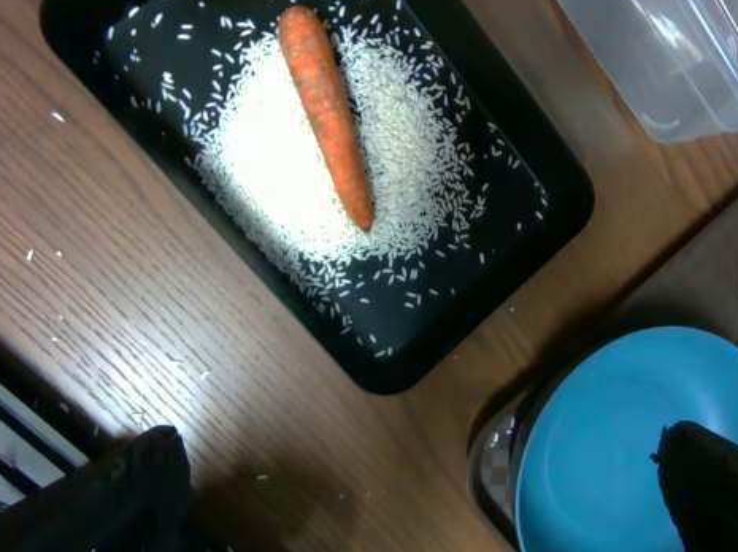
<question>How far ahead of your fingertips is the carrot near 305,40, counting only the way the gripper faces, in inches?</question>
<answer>roughly 9.3 in</answer>
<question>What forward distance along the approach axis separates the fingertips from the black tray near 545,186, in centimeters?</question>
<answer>roughly 26.1 cm</answer>
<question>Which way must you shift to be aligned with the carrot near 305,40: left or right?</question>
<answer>left</answer>
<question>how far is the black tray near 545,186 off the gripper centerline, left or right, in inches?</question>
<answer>3.3 in right</answer>
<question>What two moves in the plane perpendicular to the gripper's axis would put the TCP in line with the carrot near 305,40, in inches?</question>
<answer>2.5 in left; 2.4 in up</answer>
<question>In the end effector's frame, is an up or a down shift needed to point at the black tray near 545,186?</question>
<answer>down</answer>
